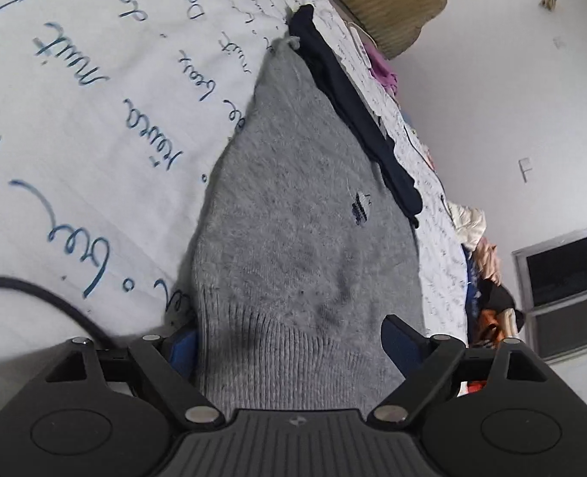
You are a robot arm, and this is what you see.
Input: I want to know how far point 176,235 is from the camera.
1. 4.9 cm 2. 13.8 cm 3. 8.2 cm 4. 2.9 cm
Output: 2. 13.8 cm
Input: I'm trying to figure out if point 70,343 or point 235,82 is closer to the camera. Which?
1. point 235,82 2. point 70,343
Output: 2. point 70,343
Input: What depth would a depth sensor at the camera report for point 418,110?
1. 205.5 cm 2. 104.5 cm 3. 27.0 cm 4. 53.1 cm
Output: 1. 205.5 cm
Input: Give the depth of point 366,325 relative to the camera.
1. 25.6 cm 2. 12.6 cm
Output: 1. 25.6 cm
